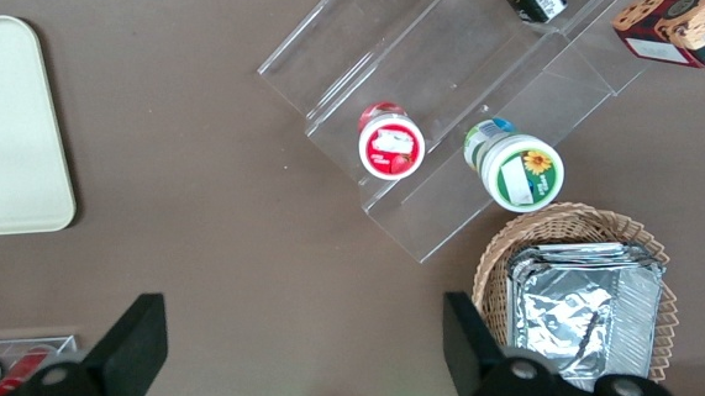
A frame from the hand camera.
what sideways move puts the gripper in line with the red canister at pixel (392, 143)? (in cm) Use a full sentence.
Measured left/right from the fingertips, the red canister at pixel (392, 143) sits 5.4 cm right.
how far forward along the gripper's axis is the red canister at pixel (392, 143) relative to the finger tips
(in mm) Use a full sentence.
Counting only the direction the gripper points, the red canister at pixel (392, 143) is ahead of the jaw tips by 244 mm.
